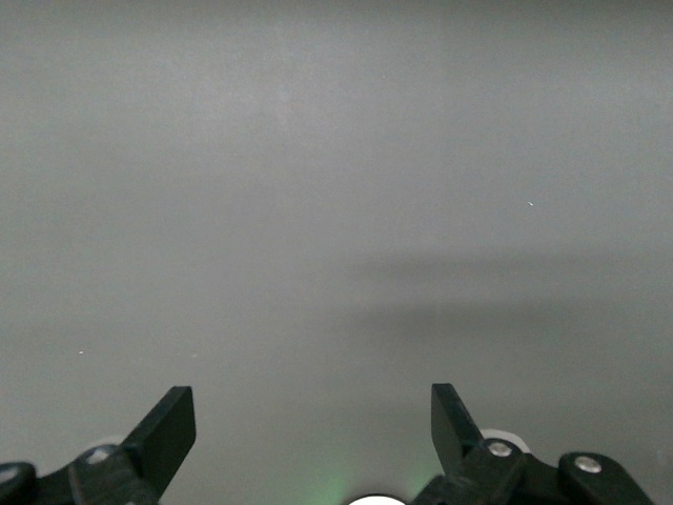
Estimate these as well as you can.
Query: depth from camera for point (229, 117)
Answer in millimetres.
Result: 552 millimetres
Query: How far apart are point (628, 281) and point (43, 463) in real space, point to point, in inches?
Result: 38.3 inches
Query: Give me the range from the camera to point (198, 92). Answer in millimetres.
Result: 547 millimetres
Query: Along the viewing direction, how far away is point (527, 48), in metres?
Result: 0.517 metres
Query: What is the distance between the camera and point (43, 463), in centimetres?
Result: 68.7 centimetres
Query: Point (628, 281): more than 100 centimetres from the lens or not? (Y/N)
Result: N
